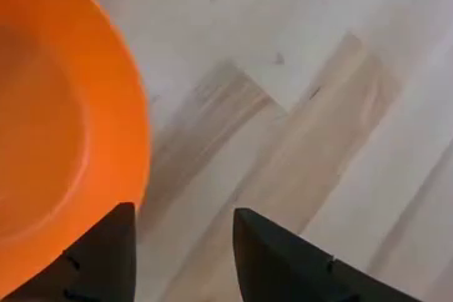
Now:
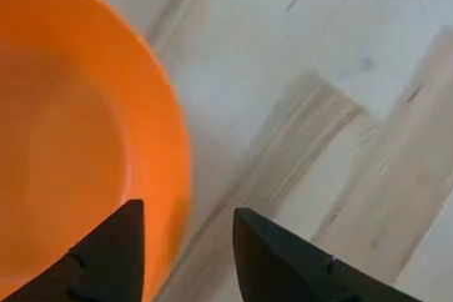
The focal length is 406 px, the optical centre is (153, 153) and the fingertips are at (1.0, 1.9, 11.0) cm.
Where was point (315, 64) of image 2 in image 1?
[232, 54]
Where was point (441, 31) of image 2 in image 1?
[344, 36]
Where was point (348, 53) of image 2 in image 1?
[263, 46]
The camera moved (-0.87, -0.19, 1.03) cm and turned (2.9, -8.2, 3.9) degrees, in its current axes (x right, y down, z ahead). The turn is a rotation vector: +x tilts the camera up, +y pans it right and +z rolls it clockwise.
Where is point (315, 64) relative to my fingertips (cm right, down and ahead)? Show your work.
Same point in image 1: (232, 54)
Lens distortion: small
With the camera's turn undone = (232, 54) rotated by (-2.9, 8.2, -3.9) degrees = (287, 65)
Disparity in x = 287 - 315 = -28 px
Pixels from centre = 287 - 153 = 134 px
Depth = (focal length * move right - pixels from centre * move ahead) / disparity = (406 * (-0.87) - 134 * 1.03) / (-28) = (-353.22 - 138.02) / (-28) = -491.24 / (-28) = 17.5 cm
Right of the camera = (x - centre x) * depth / focal length = (315 - 153) * 17.5 / 406 = 7.0 cm
Down from the camera = (y - centre y) * depth / focal length = (64 - 153) * 17.5 / 406 = -3.8 cm
From the fingertips = (right, down, depth) - fingertips = (7.0, -3.8, 17.5) - (1.0, 1.9, 11.0) = (6.0, -5.7, 6.5) cm
Between the fingers? no
